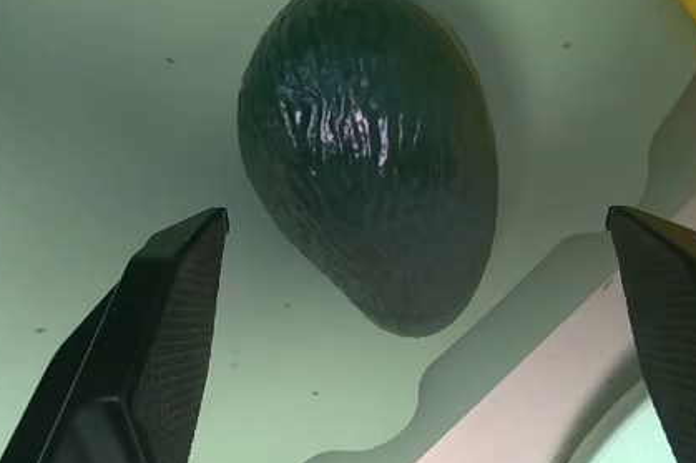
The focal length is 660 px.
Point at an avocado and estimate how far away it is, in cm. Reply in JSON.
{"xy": [369, 175], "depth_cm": 14.1}
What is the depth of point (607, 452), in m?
0.208
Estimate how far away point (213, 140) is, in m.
0.174
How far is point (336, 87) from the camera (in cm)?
13.7
